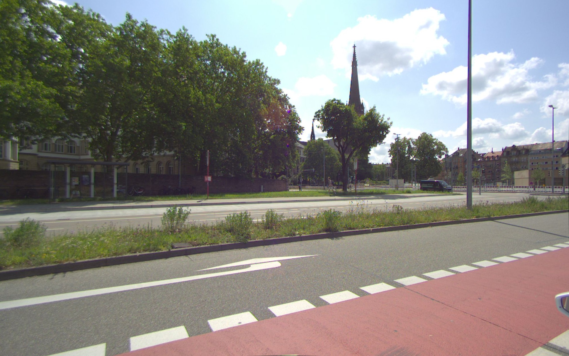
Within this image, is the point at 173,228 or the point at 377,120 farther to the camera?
the point at 377,120

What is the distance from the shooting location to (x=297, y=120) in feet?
155

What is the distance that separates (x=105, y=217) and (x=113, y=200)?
23.5 ft

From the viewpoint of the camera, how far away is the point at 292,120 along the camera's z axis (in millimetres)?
46919

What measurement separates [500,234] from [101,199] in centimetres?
2113

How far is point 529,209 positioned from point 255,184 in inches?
1522

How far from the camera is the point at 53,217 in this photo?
41.2 feet

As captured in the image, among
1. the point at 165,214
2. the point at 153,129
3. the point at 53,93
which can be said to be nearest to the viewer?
the point at 165,214

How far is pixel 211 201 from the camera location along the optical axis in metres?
19.5

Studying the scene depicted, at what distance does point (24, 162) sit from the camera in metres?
48.4

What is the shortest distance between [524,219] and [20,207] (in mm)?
22762

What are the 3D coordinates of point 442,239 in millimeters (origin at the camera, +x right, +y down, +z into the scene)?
(3911, 1418, 7299)

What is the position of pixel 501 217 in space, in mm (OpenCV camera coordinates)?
(8435, 1410, 11433)

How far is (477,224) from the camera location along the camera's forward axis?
980 cm

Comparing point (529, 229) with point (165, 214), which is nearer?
point (165, 214)

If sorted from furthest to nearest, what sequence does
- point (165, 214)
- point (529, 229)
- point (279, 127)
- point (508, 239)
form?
point (279, 127)
point (529, 229)
point (508, 239)
point (165, 214)

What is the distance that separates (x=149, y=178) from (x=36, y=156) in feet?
123

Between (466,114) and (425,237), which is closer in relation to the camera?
(425,237)

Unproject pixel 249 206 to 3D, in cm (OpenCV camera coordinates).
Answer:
(-225, 154, 1776)

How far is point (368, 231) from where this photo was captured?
8.02 metres

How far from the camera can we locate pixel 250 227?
25.6 ft

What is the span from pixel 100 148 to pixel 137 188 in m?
7.54

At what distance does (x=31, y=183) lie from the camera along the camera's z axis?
23.5m
